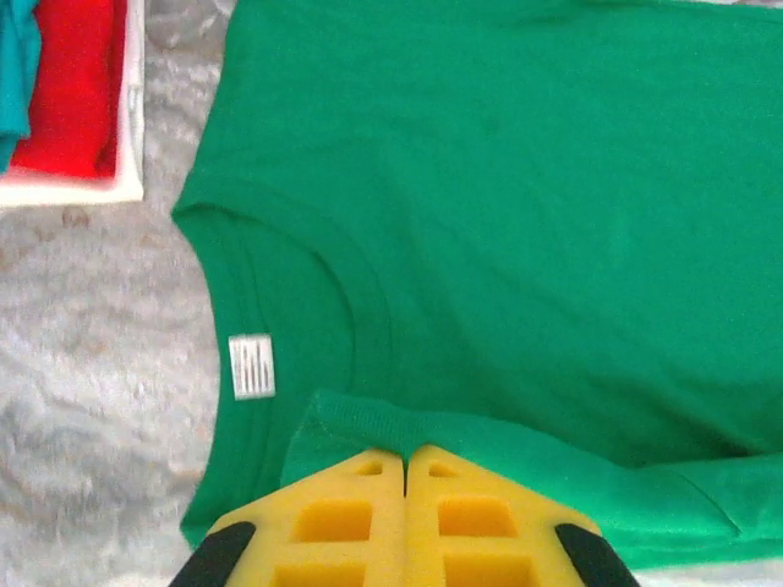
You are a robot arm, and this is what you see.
The real-world distance between the green t-shirt at (514, 208) and the white neck label at (251, 366) is approximately 7 inches.
The picture puts the white neck label at (251, 366) at a depth of 10 inches.
